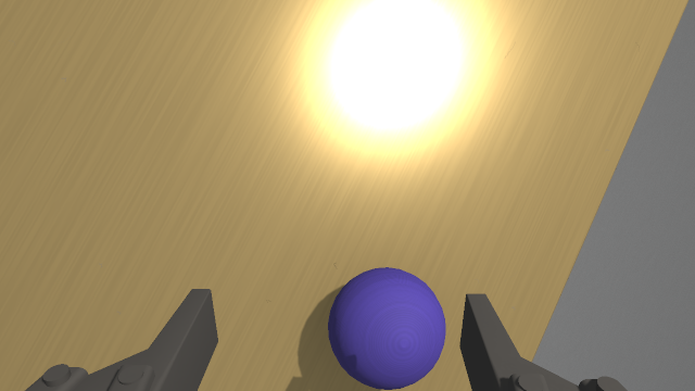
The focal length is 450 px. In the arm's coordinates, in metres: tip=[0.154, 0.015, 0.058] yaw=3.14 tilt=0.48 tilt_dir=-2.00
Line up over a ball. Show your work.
Ball: at (387, 328)
Where the gripper would land: (306, 270)
Error right in the image: about 0.026 m
Error up in the image: about -0.016 m
Image right, in the arm's axes = (cos(yaw), sin(yaw)) = (cos(3.14), sin(3.14)) = (-1.000, 0.002)
Image up, in the arm's axes = (-sin(yaw), cos(yaw)) = (-0.002, -1.000)
Move = error right * image right + error up * image up = 0.026 * (-1.000, 0.002) + (-0.016) * (-0.002, -1.000) = (-0.026, 0.016) m
Target = tip + move = (0.154, 0.015) + (-0.026, 0.016) = (0.128, 0.031) m
Length of the move = sqrt((-0.026)^2 + 0.016^2) = 0.031 m
Lined up to begin with (within 0.02 m)? 0.031 >= 0.02, so no
